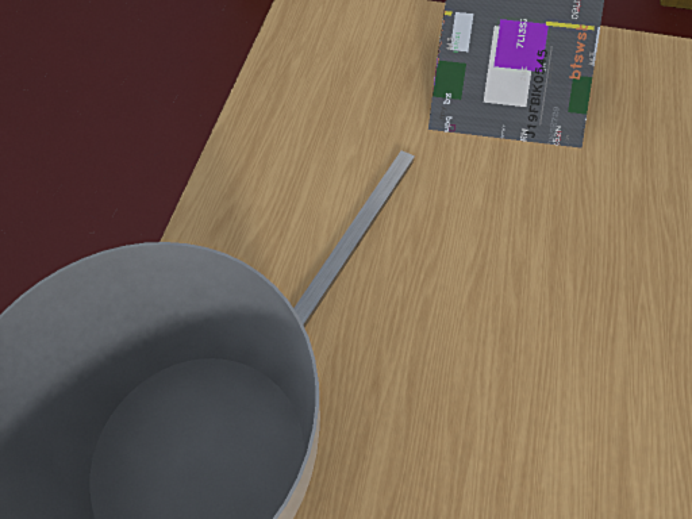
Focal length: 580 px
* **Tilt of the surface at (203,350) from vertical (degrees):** 11
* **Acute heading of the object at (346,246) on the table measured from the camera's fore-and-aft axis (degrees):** 30
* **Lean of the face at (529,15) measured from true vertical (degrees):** 59
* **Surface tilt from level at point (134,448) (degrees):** 0
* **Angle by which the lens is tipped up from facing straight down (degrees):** 30
